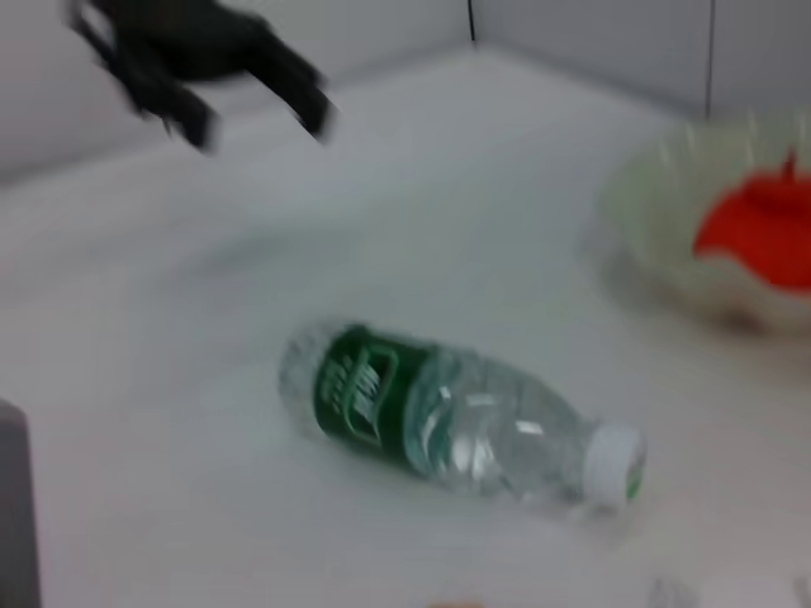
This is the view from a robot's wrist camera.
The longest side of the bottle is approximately 0.184 meters.
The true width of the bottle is 0.060 meters.
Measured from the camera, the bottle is 0.343 meters away.
